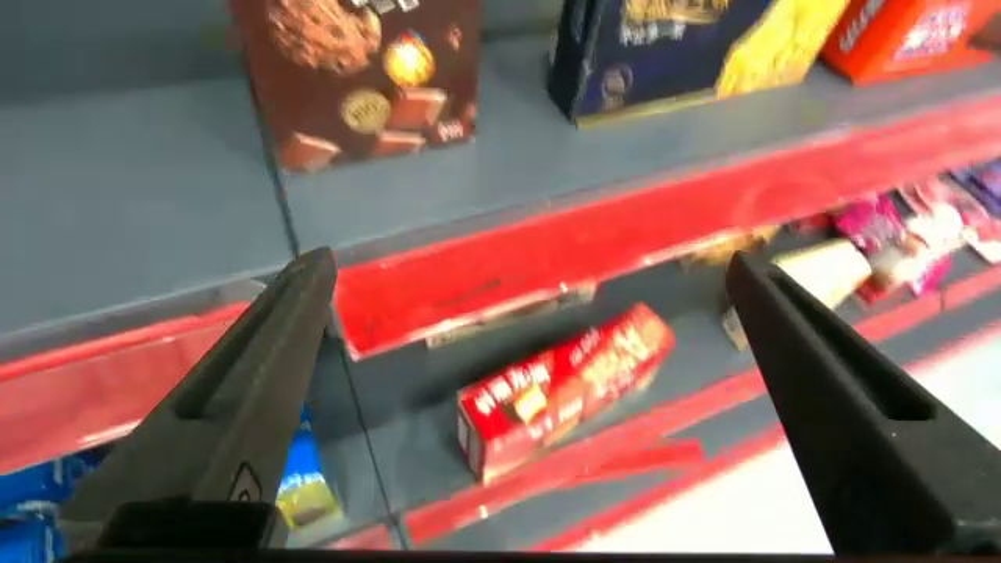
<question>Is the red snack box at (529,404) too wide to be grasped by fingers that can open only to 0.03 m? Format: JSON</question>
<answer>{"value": true}</answer>
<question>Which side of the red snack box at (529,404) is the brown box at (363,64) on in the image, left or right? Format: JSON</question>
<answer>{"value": "left"}</answer>
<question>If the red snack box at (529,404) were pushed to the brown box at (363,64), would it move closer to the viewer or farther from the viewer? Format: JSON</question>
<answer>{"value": "closer"}</answer>
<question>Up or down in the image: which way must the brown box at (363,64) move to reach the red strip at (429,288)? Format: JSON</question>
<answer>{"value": "down"}</answer>
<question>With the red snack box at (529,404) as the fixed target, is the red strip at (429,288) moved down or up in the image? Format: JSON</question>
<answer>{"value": "down"}</answer>
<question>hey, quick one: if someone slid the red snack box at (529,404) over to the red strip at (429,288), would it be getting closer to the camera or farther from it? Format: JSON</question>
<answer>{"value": "closer"}</answer>
